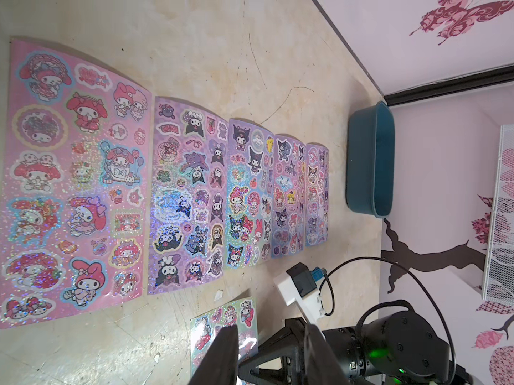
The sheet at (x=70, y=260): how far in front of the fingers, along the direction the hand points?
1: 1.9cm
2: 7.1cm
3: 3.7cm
2
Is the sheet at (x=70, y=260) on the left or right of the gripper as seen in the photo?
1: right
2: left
2
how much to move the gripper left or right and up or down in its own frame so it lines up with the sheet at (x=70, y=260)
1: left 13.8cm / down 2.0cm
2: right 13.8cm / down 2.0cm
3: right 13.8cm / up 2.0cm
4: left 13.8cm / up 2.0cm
1
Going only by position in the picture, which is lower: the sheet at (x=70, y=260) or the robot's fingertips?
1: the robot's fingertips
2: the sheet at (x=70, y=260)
1
